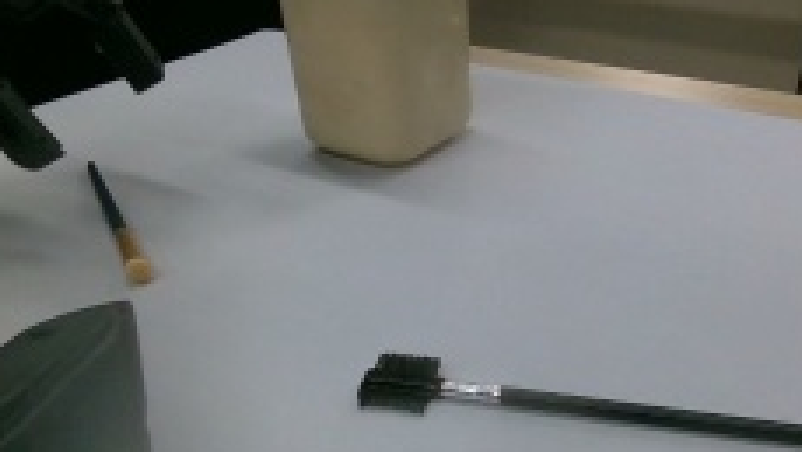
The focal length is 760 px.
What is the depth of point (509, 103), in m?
0.501
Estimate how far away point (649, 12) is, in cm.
153.9
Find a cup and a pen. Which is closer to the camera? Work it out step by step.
Cup: at (376, 12), depth ≈ 37.9 cm
Pen: at (138, 268), depth ≈ 34.2 cm
Comparison: 34.2 < 37.9
Closer to the camera: pen
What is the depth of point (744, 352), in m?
0.271
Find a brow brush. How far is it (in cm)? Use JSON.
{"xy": [401, 387], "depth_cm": 26.5}
